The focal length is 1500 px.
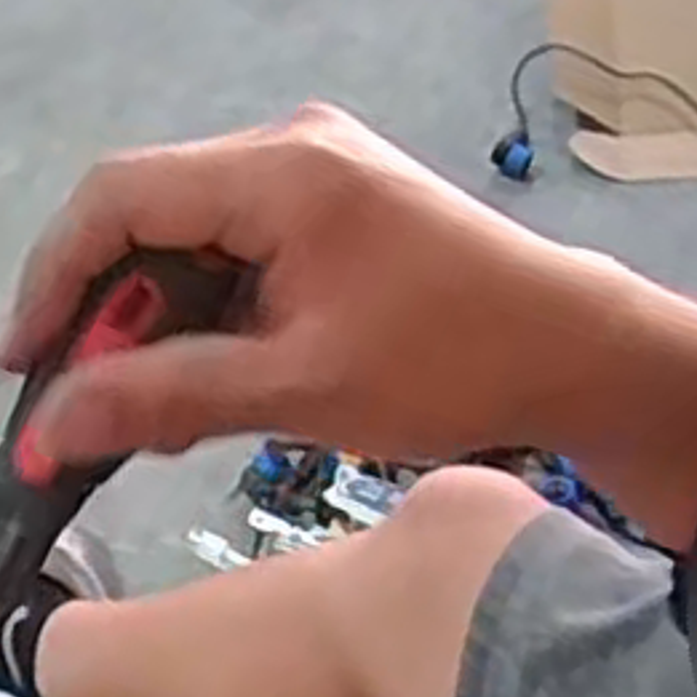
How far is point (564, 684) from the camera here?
62.6cm

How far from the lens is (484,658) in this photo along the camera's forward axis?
26.21 inches

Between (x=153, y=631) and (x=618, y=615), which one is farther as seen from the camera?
(x=153, y=631)

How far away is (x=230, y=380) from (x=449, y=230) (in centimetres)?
5.9

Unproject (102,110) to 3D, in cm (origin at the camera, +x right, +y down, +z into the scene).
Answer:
(-27.1, -26.4, 167.2)

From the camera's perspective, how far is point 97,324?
1.110 feet

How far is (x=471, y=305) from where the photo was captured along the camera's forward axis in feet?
1.113

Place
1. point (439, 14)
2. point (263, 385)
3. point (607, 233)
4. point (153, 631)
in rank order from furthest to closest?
point (439, 14), point (607, 233), point (153, 631), point (263, 385)

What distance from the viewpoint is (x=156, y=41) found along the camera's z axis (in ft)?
5.387

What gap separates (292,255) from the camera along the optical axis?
32.6 centimetres

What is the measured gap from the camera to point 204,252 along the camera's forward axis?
1.084 feet

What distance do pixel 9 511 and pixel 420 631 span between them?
36.9 cm

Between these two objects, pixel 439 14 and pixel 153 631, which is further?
pixel 439 14

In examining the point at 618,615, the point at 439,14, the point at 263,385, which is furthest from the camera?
the point at 439,14

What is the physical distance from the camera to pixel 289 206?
1.060 feet

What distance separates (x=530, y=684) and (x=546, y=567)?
5.4 cm

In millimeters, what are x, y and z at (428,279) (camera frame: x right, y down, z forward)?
(18, -16, 333)

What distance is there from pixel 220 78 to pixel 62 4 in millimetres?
397

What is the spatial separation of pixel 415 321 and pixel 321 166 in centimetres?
4.1

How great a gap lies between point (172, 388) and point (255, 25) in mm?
1575

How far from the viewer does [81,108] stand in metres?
1.692

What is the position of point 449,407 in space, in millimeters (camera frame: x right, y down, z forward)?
(24, 13, 346)
